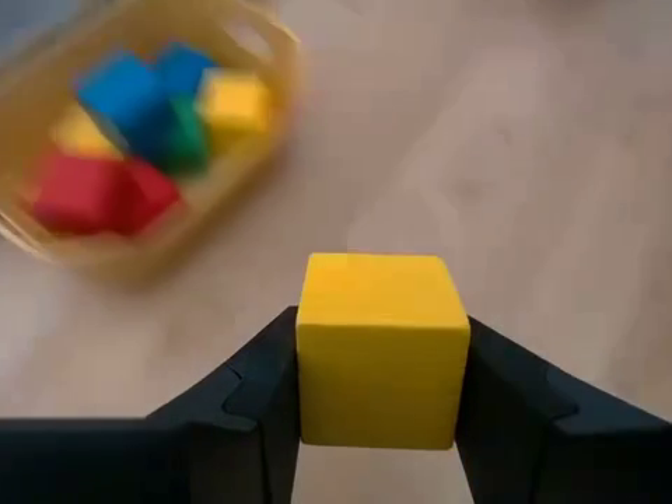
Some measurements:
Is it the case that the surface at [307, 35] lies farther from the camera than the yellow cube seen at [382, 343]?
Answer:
yes
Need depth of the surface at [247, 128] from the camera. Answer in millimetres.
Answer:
227 millimetres
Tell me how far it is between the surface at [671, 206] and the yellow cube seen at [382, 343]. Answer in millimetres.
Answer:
259 millimetres
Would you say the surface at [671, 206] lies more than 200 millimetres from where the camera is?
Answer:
yes
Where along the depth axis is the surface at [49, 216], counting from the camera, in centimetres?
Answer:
17.4 centimetres
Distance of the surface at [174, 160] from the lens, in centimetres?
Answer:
22.5 centimetres
